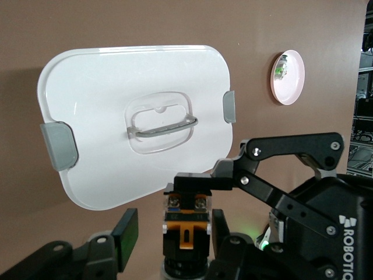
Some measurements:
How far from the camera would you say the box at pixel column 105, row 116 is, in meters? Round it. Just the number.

0.32

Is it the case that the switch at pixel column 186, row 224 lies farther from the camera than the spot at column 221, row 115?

no

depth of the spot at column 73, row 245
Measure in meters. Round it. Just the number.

0.48

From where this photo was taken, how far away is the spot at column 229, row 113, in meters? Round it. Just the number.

0.45

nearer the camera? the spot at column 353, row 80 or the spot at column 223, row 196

spot at column 223, row 196

